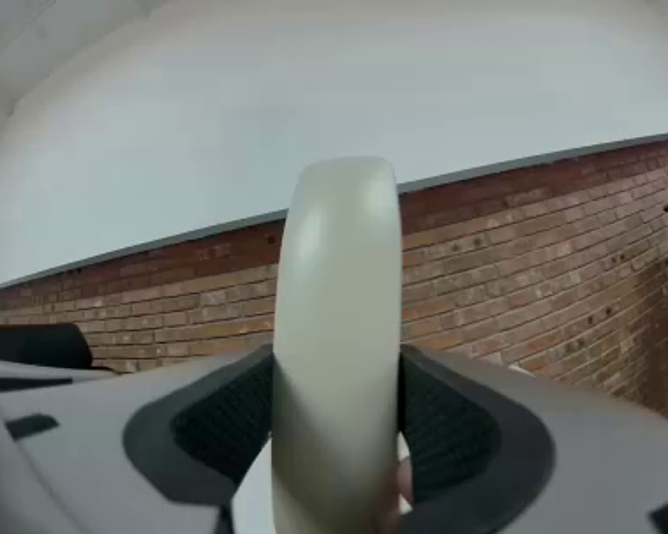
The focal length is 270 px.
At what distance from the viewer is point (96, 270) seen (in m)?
1.063

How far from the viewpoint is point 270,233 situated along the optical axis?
3.204 ft

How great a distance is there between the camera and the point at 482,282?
0.871 metres

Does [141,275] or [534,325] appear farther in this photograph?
[141,275]

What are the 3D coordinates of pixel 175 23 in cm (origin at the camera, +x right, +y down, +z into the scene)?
(-99.5, -143.5, 105.9)

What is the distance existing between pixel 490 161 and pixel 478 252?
12.74 inches

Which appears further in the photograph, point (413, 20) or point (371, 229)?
point (413, 20)

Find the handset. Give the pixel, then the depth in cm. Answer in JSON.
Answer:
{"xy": [337, 295], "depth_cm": 10.7}

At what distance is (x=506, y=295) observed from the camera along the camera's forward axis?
0.856 metres

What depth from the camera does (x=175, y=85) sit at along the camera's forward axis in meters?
0.975

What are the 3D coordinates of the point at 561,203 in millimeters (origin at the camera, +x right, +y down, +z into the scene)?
(918, -219, 857)

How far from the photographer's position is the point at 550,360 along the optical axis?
80.9 centimetres

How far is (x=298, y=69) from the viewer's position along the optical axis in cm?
89.9

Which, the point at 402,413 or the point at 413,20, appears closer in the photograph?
the point at 402,413

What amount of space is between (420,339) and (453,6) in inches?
61.43

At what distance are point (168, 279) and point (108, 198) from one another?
1.525 feet

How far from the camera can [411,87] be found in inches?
32.91

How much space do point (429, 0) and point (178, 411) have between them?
167.6 cm
